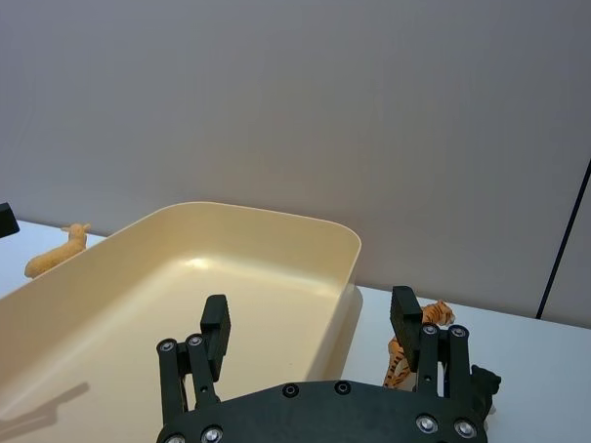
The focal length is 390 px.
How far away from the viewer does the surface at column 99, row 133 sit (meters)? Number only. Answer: 0.487
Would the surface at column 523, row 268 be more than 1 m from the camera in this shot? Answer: no
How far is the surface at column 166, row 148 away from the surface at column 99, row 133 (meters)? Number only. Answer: 0.097
